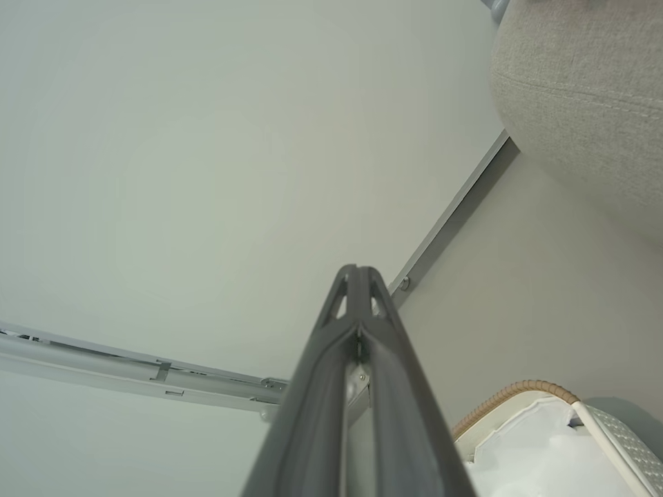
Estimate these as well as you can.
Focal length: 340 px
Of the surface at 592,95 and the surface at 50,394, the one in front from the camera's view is the surface at 592,95.
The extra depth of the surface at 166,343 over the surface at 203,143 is 22.7 cm.
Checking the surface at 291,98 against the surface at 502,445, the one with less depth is the surface at 502,445.
